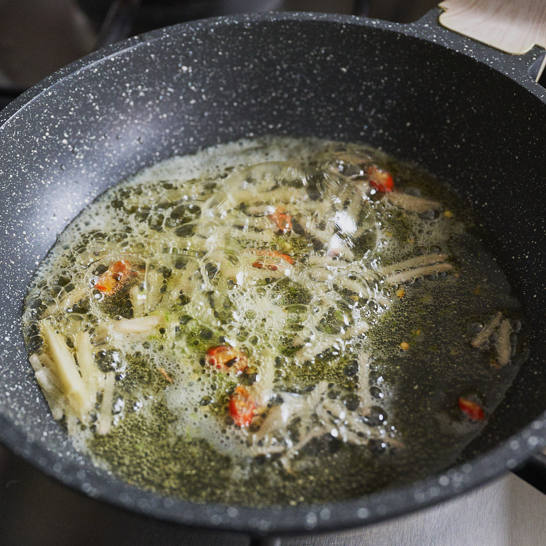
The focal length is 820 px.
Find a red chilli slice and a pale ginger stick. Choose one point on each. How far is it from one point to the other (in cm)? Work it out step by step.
Red chilli slice: pixel (271, 259), depth: about 30.4 cm
Pale ginger stick: pixel (66, 370), depth: about 27.8 cm
Gap across the image: about 8.0 cm
Depth gap = 30.4 - 27.8 = 2.6 cm
Distance = sqrt(gap across the image^2 + depth gap^2) = sqrt(8.0^2 + 2.6^2) = 8.4 cm
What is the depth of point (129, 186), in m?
0.337
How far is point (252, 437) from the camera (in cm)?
26.6
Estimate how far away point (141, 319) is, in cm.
29.1
